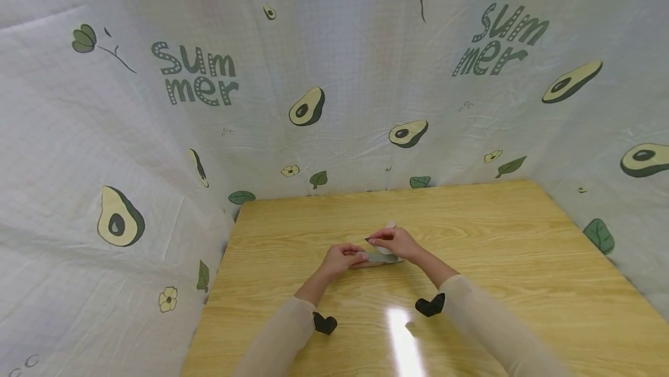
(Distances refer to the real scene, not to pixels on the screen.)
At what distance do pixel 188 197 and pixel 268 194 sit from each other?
0.294 meters

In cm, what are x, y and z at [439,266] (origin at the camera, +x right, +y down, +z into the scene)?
(20.7, 16.8, 46.9)

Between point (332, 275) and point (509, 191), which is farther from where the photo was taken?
point (509, 191)

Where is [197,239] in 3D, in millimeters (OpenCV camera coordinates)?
(-340, 140, 596)

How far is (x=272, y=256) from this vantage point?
691 millimetres

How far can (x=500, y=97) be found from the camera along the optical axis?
551mm

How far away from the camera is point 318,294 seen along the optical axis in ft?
1.578

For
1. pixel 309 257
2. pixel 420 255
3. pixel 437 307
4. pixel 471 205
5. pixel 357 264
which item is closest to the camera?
pixel 437 307

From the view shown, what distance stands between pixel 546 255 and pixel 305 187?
695 millimetres

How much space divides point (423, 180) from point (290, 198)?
0.463 metres

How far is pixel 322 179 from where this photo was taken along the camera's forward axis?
2.570 ft

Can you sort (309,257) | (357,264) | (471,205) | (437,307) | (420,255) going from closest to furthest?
(437,307) → (420,255) → (357,264) → (309,257) → (471,205)

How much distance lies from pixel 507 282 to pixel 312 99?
65.9cm

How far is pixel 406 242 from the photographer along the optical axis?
0.525 m

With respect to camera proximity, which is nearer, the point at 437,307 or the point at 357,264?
the point at 437,307

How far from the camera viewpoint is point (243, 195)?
826 millimetres

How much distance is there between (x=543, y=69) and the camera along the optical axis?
495mm

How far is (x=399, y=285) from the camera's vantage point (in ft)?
1.971

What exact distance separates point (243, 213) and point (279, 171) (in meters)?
0.238

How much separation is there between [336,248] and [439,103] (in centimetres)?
43.8

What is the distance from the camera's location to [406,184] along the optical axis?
0.808 meters

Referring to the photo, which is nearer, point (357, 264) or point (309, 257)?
point (357, 264)

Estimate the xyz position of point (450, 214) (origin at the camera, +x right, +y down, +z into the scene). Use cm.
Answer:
(35.7, 8.7, 72.9)
